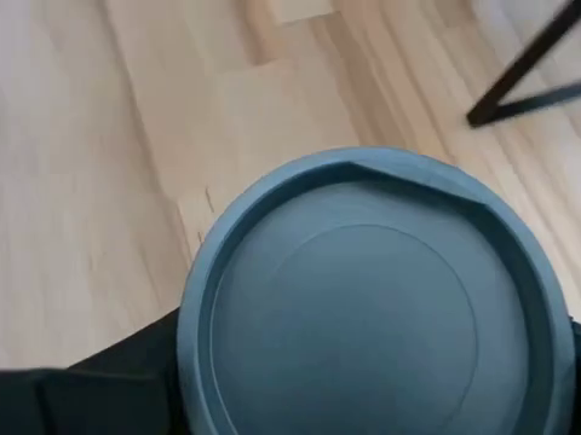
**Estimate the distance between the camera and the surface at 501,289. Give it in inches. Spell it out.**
Three inches

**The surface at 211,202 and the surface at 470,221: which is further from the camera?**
The surface at 211,202

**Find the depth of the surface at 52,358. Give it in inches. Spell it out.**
Seven inches

